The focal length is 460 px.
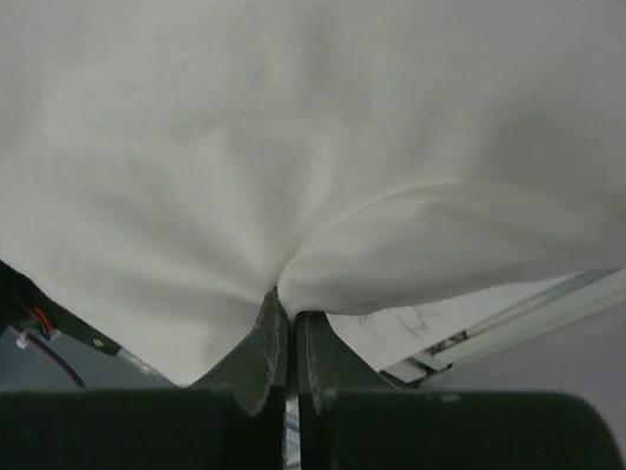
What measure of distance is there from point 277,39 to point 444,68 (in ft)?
0.150

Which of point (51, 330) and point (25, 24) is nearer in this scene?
point (25, 24)

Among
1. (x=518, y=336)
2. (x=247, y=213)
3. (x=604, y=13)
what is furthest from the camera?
(x=518, y=336)

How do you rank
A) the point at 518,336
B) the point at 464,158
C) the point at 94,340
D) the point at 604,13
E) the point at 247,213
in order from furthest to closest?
1. the point at 94,340
2. the point at 518,336
3. the point at 247,213
4. the point at 464,158
5. the point at 604,13

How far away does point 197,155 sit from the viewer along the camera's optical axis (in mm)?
151

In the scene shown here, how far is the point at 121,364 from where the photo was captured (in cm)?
36.4

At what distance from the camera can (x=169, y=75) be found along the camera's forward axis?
14.2 centimetres

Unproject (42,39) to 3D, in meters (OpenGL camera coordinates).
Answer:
(-0.090, 0.065, -0.149)

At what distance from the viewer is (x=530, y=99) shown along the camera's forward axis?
0.117m

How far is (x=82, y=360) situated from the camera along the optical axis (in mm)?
368

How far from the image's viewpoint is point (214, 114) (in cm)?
14.3

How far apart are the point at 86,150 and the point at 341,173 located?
3.72 inches

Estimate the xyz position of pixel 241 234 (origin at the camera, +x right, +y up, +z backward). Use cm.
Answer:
(-2.4, 0.0, -15.2)

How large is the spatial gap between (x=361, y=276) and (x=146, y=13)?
3.96 inches

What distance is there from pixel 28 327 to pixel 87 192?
0.270 meters

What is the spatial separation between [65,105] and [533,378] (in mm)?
238

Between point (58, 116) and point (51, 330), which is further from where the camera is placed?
point (51, 330)

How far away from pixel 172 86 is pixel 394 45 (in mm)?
69

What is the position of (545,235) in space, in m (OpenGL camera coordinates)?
(0.068, 0.000, -0.136)

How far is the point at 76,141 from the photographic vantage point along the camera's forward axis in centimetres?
16.3

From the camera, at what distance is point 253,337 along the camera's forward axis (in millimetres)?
104

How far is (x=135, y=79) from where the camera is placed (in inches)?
5.78

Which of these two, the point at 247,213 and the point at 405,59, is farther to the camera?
the point at 247,213
